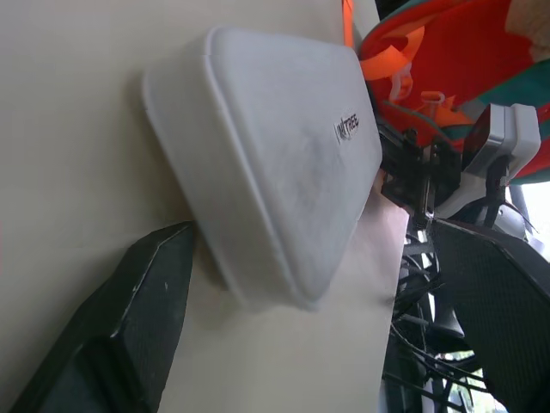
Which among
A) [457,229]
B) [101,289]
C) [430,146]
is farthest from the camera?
[430,146]

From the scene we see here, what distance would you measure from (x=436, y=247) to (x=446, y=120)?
0.753 feet

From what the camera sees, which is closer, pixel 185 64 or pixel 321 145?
pixel 185 64

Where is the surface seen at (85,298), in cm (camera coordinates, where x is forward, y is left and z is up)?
(7.6, 4.3, -2.0)

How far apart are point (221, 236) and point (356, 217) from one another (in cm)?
6.6

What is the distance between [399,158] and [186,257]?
0.673 feet

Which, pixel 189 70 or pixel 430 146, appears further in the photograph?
pixel 430 146

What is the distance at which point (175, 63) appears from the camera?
7.7 cm

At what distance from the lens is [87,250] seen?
0.077m

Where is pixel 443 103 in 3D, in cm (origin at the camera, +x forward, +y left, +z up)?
(28.2, -14.1, 8.8)

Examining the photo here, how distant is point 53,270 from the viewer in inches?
2.81

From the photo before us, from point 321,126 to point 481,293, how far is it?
6.8cm

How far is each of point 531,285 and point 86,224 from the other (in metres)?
0.093

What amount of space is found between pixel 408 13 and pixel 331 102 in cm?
19.6

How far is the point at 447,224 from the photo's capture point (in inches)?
3.61

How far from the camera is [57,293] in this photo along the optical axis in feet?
0.234

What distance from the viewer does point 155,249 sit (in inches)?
2.81

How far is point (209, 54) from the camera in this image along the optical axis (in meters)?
0.073

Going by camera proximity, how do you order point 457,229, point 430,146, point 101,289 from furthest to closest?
point 430,146, point 457,229, point 101,289

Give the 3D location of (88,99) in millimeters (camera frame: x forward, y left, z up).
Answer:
(81, 45, 26)

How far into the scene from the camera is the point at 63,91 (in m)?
0.077

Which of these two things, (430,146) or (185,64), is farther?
(430,146)

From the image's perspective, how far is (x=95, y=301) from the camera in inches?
2.38
